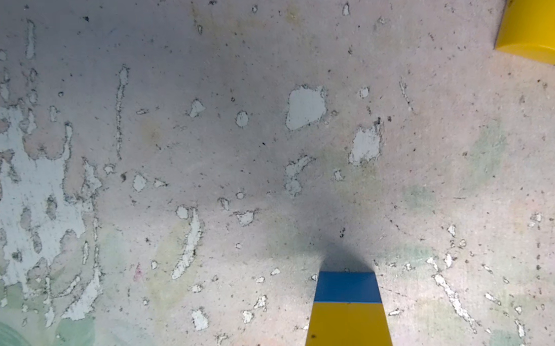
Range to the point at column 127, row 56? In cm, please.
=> 18.7 cm
